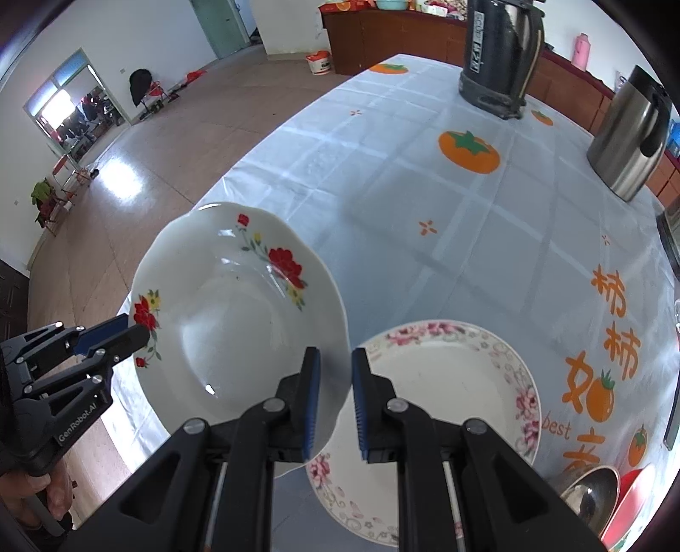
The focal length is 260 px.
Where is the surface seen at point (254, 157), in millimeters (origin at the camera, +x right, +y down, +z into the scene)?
(-115, -197, 336)

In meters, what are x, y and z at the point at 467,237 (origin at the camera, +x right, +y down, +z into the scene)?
(0.135, -0.053, 0.232)

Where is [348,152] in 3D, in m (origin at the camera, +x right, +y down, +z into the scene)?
(0.021, -0.179, 0.303)

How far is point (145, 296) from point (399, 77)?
0.563 meters

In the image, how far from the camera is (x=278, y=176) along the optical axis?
1.010 ft

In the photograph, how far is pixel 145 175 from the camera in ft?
6.510

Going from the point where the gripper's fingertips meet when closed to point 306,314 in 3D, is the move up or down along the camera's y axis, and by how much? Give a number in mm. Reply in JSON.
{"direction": "up", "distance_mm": 24}

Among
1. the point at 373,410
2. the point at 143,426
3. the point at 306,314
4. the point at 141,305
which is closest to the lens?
the point at 373,410

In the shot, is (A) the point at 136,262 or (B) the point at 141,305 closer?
(B) the point at 141,305

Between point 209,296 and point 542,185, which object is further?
point 542,185

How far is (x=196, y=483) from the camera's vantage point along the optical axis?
1.89 inches

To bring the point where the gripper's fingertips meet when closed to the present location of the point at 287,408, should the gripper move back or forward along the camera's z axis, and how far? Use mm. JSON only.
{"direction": "back", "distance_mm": 52}

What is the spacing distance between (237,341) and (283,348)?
0.033 meters

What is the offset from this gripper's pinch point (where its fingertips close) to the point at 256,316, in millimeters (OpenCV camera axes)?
(-48, -21, 26)

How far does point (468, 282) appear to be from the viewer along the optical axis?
216 mm

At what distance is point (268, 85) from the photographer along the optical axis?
220.0 centimetres

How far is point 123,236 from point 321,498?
243.3 cm

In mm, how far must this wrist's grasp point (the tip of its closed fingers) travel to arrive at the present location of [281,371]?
36

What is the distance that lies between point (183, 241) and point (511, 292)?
0.903 ft

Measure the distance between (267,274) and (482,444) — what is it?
13.4 centimetres

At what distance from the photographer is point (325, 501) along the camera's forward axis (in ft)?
0.449

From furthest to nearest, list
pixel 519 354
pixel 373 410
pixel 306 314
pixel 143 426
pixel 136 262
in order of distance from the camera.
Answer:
pixel 136 262, pixel 143 426, pixel 519 354, pixel 306 314, pixel 373 410

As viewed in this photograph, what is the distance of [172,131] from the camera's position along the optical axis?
7.472 ft

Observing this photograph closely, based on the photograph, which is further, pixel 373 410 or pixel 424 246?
pixel 424 246

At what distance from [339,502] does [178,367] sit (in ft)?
0.509

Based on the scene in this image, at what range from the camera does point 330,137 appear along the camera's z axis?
32.3 centimetres

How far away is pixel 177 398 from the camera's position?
0.154m
